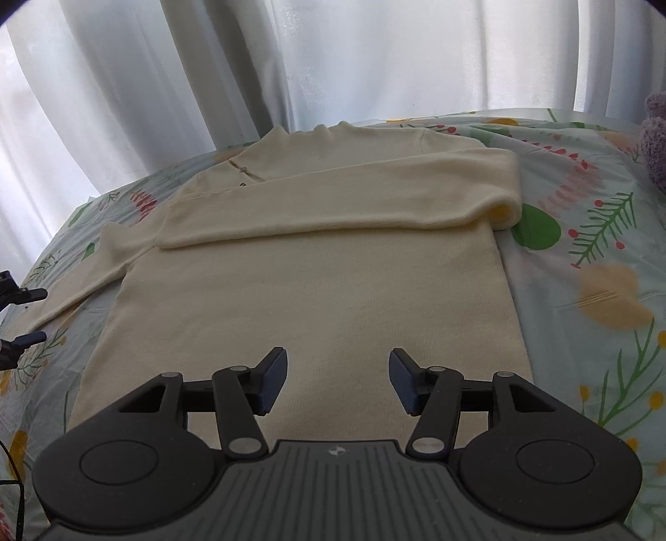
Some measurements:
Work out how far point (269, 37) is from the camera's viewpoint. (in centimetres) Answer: ~36.3 centimetres
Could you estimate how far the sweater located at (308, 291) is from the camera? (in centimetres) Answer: ~23.6 centimetres
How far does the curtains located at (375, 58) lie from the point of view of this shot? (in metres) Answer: ~0.393 metres
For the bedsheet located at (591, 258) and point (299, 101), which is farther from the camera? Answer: point (299, 101)
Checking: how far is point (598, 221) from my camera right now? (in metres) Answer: ~0.212 metres
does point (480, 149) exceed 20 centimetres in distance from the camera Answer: yes
